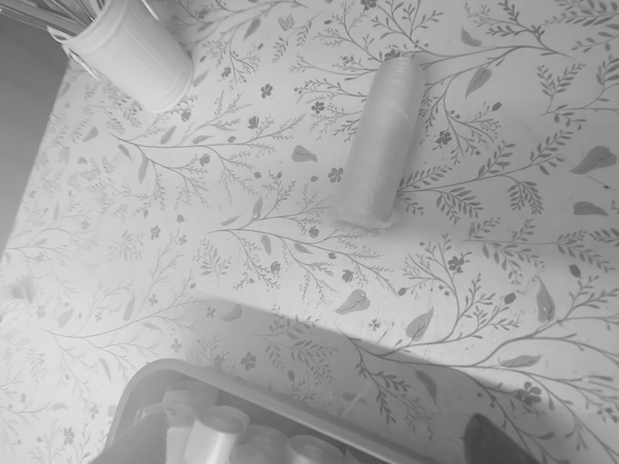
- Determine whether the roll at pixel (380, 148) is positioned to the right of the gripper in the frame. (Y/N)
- Y
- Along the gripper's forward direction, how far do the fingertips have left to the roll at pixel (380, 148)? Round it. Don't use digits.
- twenty-one centimetres
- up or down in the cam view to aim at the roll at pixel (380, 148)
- up
